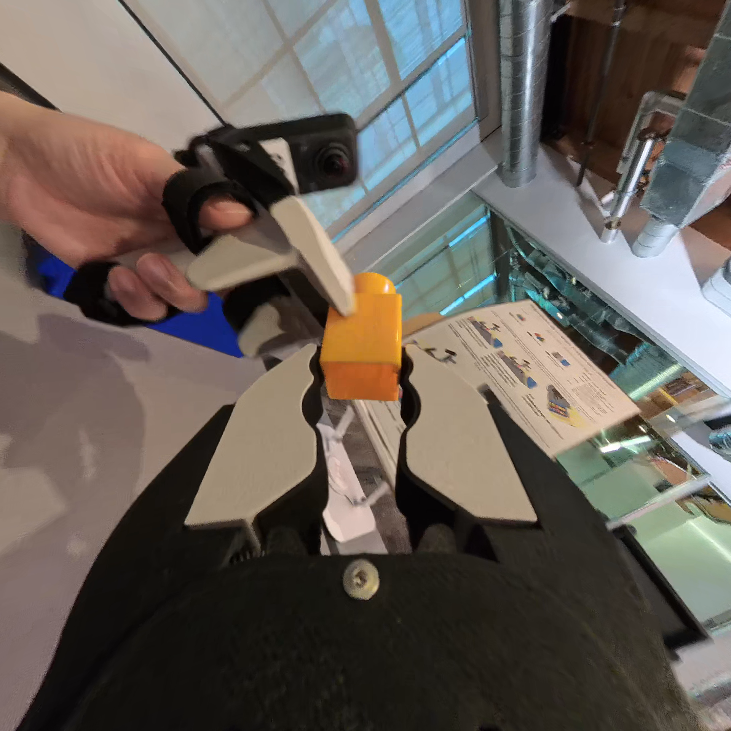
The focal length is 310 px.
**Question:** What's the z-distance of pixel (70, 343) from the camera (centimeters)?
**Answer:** 30.6 cm

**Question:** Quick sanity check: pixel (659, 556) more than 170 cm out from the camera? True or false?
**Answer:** true

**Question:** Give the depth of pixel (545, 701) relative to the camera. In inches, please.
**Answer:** 1.5 in

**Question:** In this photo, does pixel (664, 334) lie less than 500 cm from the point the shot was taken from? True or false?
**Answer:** true

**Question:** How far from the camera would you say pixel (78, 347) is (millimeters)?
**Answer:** 309 mm

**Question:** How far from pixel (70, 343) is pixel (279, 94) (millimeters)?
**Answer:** 2921 mm

